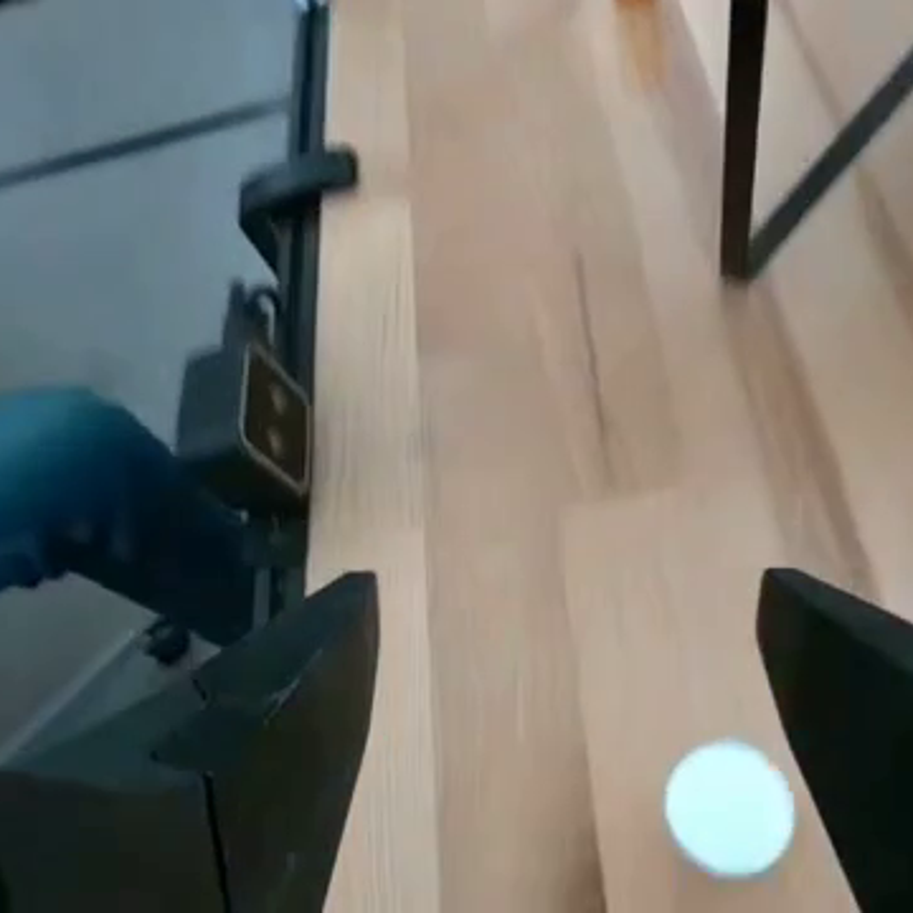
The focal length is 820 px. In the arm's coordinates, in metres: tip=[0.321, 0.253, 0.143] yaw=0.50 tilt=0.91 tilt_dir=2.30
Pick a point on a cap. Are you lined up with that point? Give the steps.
Cap: at (731, 810)
Spot straight below the gripper: (669, 771)
Error right in the image ~ 0.017 m
Error up in the image ~ -0.017 m
Image right, in the arm's axes = (cos(yaw), sin(yaw)) = (cos(0.50), sin(0.50)) = (0.878, 0.479)
Image up, in the arm's axes = (-sin(yaw), cos(yaw)) = (-0.479, 0.878)
Move = error right * image right + error up * image up = 0.017 * (0.878, 0.479) + (-0.017) * (-0.479, 0.878) = (0.023, -0.007) m
New position = tip + move = (0.321, 0.253) + (0.023, -0.007) = (0.344, 0.246) m
Distance to move = sqrt(0.023**2 + (-0.007)**2) = 0.024 m
Lined up (within 0.02 m)? 0.024 >= 0.02, so no
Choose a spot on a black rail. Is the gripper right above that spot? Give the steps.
Black rail: at (300, 275)
Spot straight below the gripper: (669, 771)
Error right in the image ~ -0.139 m
Error up in the image ~ 0.214 m
Image right, in the arm's axes = (cos(yaw), sin(yaw)) = (cos(0.50), sin(0.50)) = (0.878, 0.479)
Image up, in the arm's axes = (-sin(yaw), cos(yaw)) = (-0.479, 0.878)
Move = error right * image right + error up * image up = -0.139 * (0.878, 0.479) + 0.214 * (-0.479, 0.878) = (-0.225, 0.121) m
New position = tip + move = (0.321, 0.253) + (-0.225, 0.121) = (0.096, 0.374) m
Distance to move = sqrt((-0.225)**2 + 0.121**2) = 0.255 m
Lined up (within 0.02 m)? 0.255 >= 0.02, so no
